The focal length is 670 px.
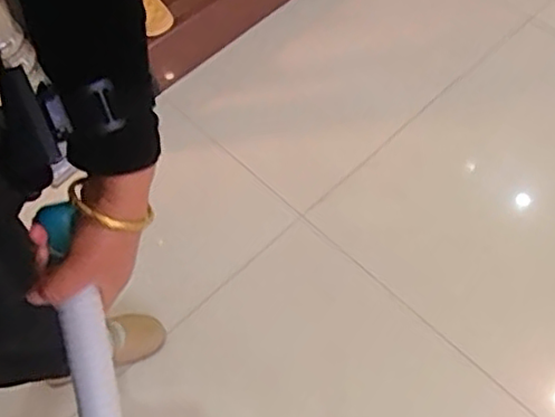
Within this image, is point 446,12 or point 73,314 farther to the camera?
point 446,12

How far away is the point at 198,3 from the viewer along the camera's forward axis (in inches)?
65.55

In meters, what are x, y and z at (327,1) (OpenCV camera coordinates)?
(0.140, -0.575, 1.824)

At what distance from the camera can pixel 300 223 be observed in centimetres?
144.2

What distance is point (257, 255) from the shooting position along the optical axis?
140.5cm

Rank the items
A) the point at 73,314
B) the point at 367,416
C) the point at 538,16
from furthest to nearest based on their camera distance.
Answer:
the point at 538,16
the point at 367,416
the point at 73,314

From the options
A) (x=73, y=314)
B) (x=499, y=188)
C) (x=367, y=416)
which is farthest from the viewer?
(x=499, y=188)

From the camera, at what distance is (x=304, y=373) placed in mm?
1275

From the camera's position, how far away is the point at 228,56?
1.691 meters

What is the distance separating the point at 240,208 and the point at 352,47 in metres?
0.617

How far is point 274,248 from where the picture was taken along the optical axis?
1.412 meters

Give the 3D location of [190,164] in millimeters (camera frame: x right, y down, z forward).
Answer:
(-194, -97, 1492)

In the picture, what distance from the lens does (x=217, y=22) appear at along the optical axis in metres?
1.678

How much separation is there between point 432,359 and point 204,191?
0.583 meters

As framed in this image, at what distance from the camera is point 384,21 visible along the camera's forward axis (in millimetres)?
1830

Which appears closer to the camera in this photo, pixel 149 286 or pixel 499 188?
pixel 149 286

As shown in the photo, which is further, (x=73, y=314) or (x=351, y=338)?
(x=351, y=338)

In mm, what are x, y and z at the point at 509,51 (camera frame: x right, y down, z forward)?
(625, -420, 1764)

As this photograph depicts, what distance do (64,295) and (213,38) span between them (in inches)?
51.39

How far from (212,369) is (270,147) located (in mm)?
545

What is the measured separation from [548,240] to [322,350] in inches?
22.54

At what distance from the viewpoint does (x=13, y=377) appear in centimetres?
106.9

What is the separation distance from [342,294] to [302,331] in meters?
0.110
